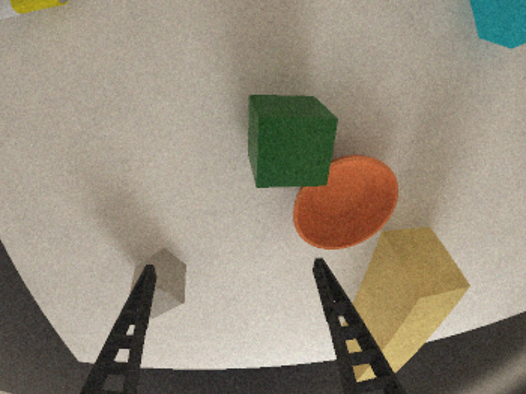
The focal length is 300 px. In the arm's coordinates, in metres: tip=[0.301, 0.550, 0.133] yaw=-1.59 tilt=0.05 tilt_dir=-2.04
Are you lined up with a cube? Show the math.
Cube: at (290, 140)
Going straight down, the gripper lands at: (225, 174)
Gap right in the picture ≈ 0.033 m
Gap up in the picture ≈ 0.043 m
Picture right, in the arm's axes = (cos(yaw), sin(yaw)) = (cos(-1.59), sin(-1.59)) = (-0.019, -1.000)
Picture up, in the arm's axes = (-sin(yaw), cos(yaw)) = (1.000, -0.019)
Move = gap right * picture right + gap up * picture up = 0.033 * (-0.019, -1.000) + 0.043 * (1.000, -0.019) = (0.042, -0.034) m
New position = tip + move = (0.301, 0.550) + (0.042, -0.034) = (0.343, 0.516) m
Distance to move = sqrt(0.042^2 + (-0.034)^2) = 0.054 m
Lined up (within 0.02 m)? 0.054 >= 0.02, so no
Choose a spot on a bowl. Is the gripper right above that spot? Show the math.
Bowl: at (346, 203)
Going straight down, the gripper lands at: (225, 174)
Gap right in the picture ≈ 0.093 m
Gap up in the picture ≈ -0.028 m
Picture right, in the arm's axes = (cos(yaw), sin(yaw)) = (cos(-1.59), sin(-1.59)) = (-0.019, -1.000)
Picture up, in the arm's axes = (-sin(yaw), cos(yaw)) = (1.000, -0.019)
Move = gap right * picture right + gap up * picture up = 0.093 * (-0.019, -1.000) + (-0.028) * (1.000, -0.019) = (-0.030, -0.092) m
New position = tip + move = (0.301, 0.550) + (-0.030, -0.092) = (0.271, 0.458) m
Distance to move = sqrt((-0.030)^2 + (-0.092)^2) = 0.097 m
Lined up (within 0.02 m)? 0.097 >= 0.02, so no
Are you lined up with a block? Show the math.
Block: at (166, 281)
Going straight down, the gripper lands at: (225, 174)
Gap right in the picture ≈ -0.051 m
Gap up in the picture ≈ -0.069 m
Picture right, in the arm's axes = (cos(yaw), sin(yaw)) = (cos(-1.59), sin(-1.59)) = (-0.019, -1.000)
Picture up, in the arm's axes = (-sin(yaw), cos(yaw)) = (1.000, -0.019)
Move = gap right * picture right + gap up * picture up = -0.051 * (-0.019, -1.000) + (-0.069) * (1.000, -0.019) = (-0.068, 0.052) m
New position = tip + move = (0.301, 0.550) + (-0.068, 0.052) = (0.233, 0.602) m
Distance to move = sqrt((-0.068)^2 + 0.052^2) = 0.086 m
Lined up (within 0.02 m)? 0.086 >= 0.02, so no
